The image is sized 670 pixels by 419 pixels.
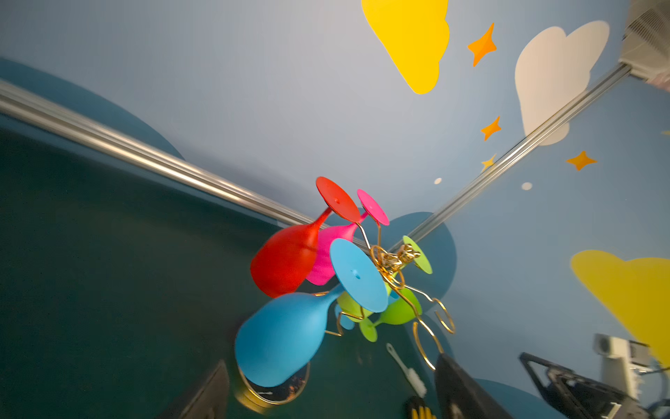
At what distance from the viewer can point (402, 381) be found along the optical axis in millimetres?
676

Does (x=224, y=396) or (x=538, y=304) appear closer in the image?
(x=224, y=396)

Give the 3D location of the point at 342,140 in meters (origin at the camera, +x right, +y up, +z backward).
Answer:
(0.028, 0.208, -0.573)

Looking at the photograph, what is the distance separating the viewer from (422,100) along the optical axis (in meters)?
0.56

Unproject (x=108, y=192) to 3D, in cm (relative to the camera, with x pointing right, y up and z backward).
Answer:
(-39.2, 6.6, -41.7)

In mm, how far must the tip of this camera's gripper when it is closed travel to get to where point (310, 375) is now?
449

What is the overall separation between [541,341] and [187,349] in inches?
34.30

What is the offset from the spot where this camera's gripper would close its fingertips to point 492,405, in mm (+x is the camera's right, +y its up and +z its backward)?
(47, 6, 28)

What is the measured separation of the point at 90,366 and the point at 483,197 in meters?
1.04

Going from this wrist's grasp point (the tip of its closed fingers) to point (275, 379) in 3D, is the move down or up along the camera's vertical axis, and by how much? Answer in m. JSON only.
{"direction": "down", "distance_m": 0.099}

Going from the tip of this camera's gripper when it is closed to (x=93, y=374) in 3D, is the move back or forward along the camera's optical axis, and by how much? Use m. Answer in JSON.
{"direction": "forward", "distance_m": 0.188}

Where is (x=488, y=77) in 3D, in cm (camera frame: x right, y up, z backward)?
(37.8, 34.6, -56.4)

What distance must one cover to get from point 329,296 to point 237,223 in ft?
1.40

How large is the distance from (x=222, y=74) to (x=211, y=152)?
0.494 feet

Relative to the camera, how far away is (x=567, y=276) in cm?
65.4

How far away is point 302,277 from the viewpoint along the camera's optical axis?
1.129ft

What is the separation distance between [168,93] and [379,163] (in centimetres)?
49.3

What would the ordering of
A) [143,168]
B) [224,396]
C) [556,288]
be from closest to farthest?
[224,396], [143,168], [556,288]

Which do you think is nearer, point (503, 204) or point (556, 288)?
point (556, 288)

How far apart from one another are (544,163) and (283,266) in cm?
88.7

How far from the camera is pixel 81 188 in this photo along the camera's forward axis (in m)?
0.39

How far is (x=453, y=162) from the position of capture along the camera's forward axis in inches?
29.58

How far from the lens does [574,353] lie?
24.05 inches

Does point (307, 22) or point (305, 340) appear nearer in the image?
point (305, 340)

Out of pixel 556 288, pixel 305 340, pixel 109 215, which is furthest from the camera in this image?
pixel 556 288

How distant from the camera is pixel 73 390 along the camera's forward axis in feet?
0.87

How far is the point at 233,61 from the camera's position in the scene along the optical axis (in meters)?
0.40
